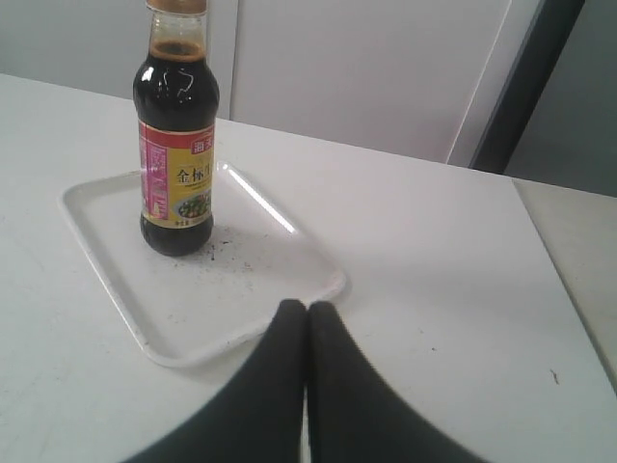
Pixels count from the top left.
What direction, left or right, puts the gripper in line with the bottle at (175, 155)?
left

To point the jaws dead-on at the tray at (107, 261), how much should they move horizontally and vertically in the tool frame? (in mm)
left 174 and down 119

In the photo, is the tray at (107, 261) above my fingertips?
Yes.

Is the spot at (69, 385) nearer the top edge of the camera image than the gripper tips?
No.

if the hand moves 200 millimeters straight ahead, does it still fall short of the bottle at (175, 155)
Yes.

